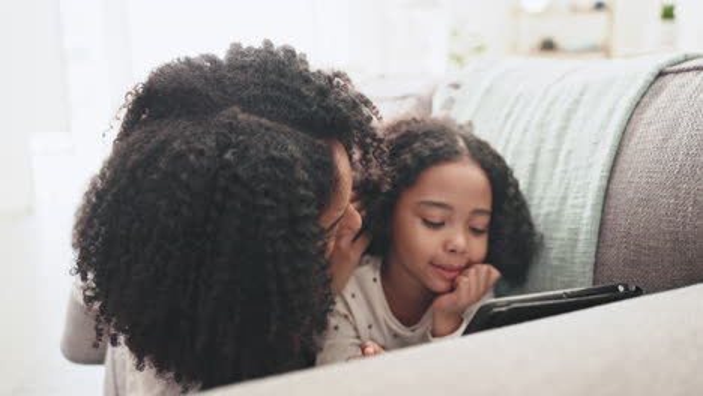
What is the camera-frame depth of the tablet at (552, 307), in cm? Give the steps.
Opposite edges: (466, 325), (639, 287)
Physical size across the line of sight ≈ 19.8 cm
Apparent size = √((639 - 466)² + (325 - 287)²) = 177 px
Focal length ≈ 620 px
Depth = focal length · physical size / apparent size = 620 · 19.8 / 177 = 69.4 cm
